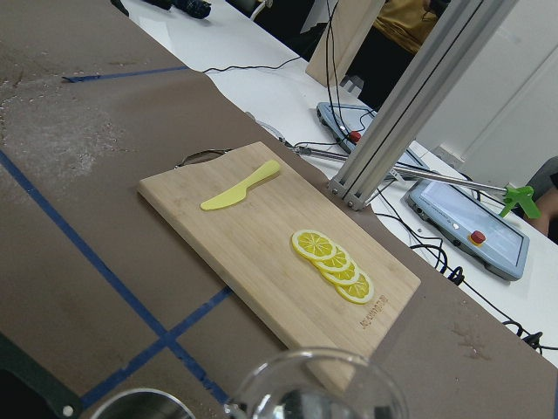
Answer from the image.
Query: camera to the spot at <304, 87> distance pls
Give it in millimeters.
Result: ~1217 mm.
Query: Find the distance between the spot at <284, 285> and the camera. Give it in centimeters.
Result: ~46.0 cm.
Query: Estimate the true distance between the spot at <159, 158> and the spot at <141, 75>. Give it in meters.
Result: ~0.218 m.
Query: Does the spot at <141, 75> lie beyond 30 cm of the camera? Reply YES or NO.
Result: YES.
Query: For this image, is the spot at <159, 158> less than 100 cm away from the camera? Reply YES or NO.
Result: YES.
